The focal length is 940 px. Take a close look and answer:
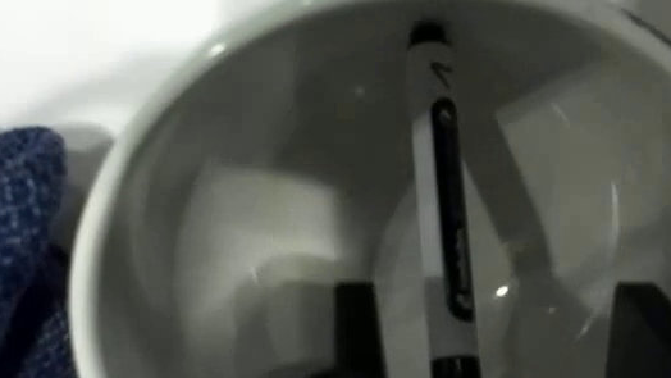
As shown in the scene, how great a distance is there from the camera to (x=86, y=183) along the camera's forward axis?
9.34 inches

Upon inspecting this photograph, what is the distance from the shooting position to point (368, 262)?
0.241 meters

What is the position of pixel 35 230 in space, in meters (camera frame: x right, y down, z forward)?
(-0.061, 0.009, 0.191)

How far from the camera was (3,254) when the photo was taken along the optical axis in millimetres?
189

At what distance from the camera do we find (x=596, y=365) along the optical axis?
230 millimetres

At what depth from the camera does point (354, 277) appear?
238mm

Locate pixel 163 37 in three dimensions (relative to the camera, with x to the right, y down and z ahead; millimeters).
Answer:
(-41, -36, 226)

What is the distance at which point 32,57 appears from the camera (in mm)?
227

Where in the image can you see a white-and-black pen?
(442, 199)

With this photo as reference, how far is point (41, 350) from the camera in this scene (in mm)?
222

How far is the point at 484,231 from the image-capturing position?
9.25 inches
